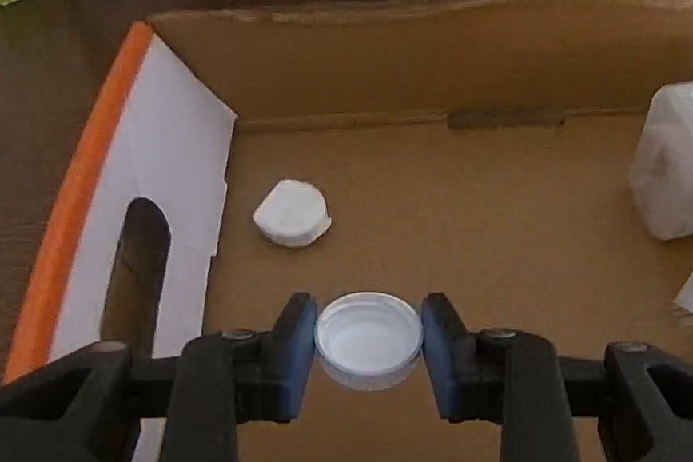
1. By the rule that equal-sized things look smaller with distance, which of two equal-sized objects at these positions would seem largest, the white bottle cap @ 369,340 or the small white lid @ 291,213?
the white bottle cap
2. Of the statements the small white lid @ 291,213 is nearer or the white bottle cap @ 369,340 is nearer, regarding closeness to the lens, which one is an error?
the small white lid is nearer
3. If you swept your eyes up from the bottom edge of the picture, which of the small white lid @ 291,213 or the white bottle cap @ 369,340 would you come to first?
the white bottle cap
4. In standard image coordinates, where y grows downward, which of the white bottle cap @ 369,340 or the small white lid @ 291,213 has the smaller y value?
the small white lid
